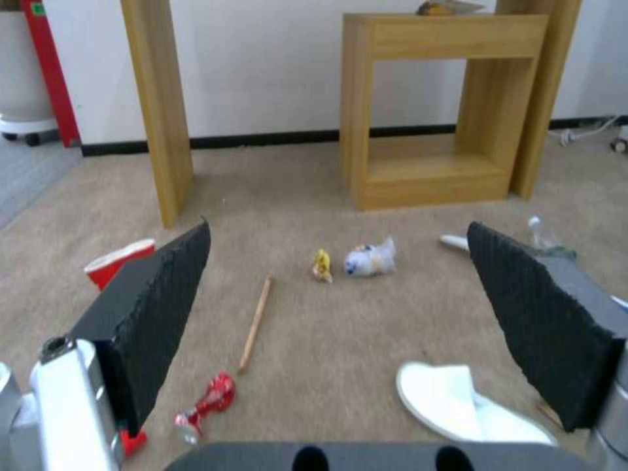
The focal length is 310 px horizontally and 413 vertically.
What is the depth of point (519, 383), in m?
0.64
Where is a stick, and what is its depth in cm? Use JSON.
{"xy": [269, 279], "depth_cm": 85.7}
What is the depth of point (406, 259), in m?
0.94
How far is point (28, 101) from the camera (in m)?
1.61
